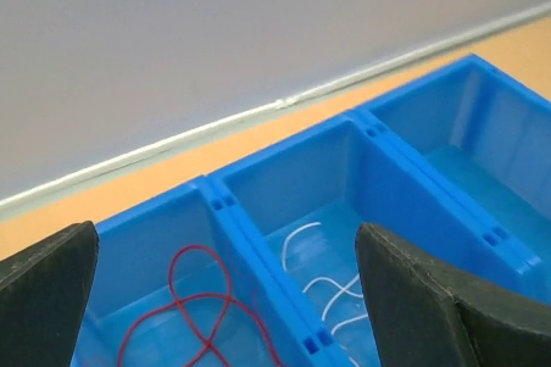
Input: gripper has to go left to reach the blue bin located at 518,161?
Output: No.
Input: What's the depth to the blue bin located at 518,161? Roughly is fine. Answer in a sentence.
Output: It's 47 centimetres away.
